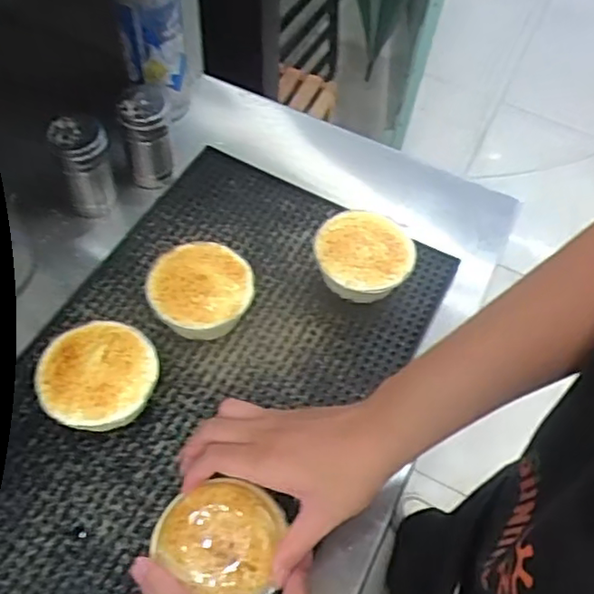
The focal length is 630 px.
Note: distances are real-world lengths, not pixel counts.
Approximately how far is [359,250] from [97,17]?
0.386 meters

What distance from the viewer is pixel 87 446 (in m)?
0.511

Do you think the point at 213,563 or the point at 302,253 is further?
the point at 302,253

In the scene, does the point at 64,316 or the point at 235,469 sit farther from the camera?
the point at 64,316

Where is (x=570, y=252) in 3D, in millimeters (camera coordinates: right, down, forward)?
(167, -27, 385)

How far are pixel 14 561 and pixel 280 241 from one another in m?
0.356

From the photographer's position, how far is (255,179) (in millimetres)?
672

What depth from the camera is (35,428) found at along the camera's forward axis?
0.514m

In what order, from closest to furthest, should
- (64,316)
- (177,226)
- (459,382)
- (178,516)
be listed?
1. (459,382)
2. (178,516)
3. (64,316)
4. (177,226)

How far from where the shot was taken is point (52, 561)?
1.521 feet

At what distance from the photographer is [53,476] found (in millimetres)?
497

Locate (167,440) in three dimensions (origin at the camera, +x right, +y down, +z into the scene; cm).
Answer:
(-10.6, 11.7, 51.7)

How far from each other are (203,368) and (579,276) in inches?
12.48

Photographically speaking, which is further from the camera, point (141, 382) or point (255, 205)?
point (255, 205)

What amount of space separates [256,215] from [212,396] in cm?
20.2

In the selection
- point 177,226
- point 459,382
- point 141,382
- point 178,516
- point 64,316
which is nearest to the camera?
point 459,382

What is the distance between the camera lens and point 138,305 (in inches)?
22.91

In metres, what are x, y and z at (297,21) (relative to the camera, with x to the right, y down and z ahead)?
(0.001, -0.709, 1.626)

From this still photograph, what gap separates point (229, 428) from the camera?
0.423m

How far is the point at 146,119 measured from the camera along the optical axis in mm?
593

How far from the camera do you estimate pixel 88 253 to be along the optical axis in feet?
2.030

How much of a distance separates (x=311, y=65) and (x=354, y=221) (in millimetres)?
1541

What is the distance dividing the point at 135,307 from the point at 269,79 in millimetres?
854
